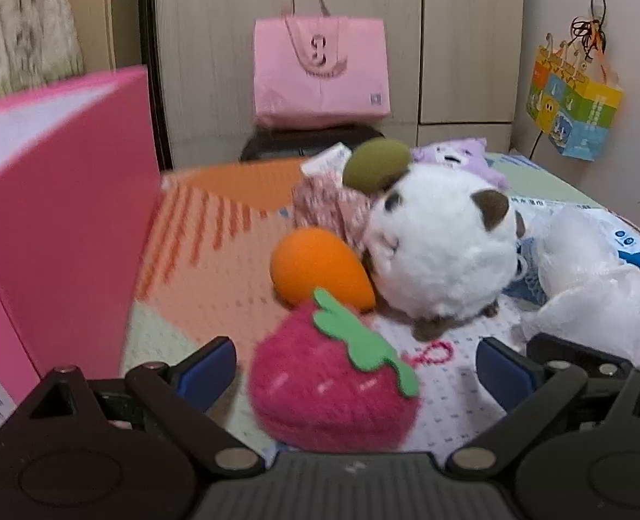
(1) What's the distance from my viewpoint to the white panda plush at 444,254 (millimetres)? A rough figure will do.
Solution: Approx. 161 mm.
(2) What's the distance from my viewpoint to the open pink box at 28,238 (millimetres)? A rough figure will do.
Solution: Approx. 98 mm.
(3) What's the distance from my viewpoint to the point at 179,222 (millimetres)? A rough figure will do.
Solution: Approx. 289 mm.
(4) What's the distance from my viewpoint to the olive ball at 376,164 (millimetres)? A rough figure will do.
Solution: Approx. 236 mm.
(5) What's the distance from my viewpoint to the pink knitted strawberry at 332,382 (millimetres)? A rough figure will do.
Solution: Approx. 123 mm.
(6) What's the distance from my viewpoint to the orange plush at 319,265 (millimetres)? A rough figure will do.
Solution: Approx. 187 mm.
(7) Compute the depth of the point at 506,16 in camera coordinates. Measure in millimetres. A rough figure will do.
Solution: Approx. 948 mm.
